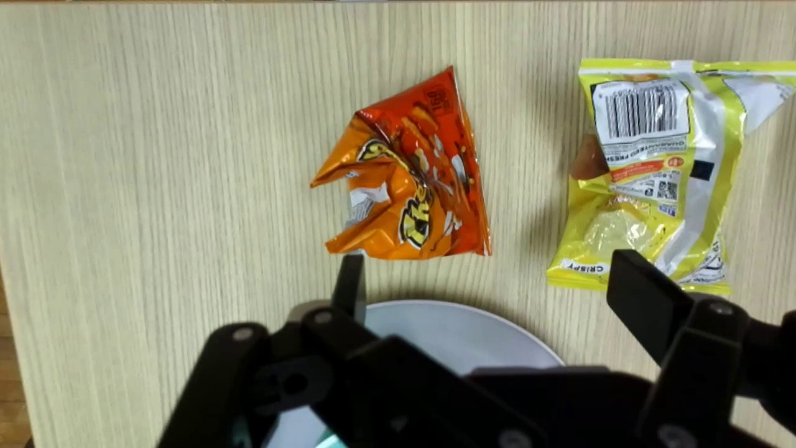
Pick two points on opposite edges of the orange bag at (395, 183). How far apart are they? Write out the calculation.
True span ~ 8.7 cm
Opposite edges: (380, 101), (410, 258)
Span in the image = sqrt((410 - 380)**2 + (258 - 101)**2) = 160 px
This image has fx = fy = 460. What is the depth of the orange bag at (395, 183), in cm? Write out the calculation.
Distance = focal length * true span / span in the image = 460 * 8.7 / 160 = 25.0 cm
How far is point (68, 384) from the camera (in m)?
0.330
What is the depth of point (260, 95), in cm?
28.7
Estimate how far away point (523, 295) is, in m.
0.317
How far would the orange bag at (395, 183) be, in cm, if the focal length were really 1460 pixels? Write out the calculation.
Distance = focal length * true span / span in the image = 1460 * 8.7 / 160 = 79.4 cm
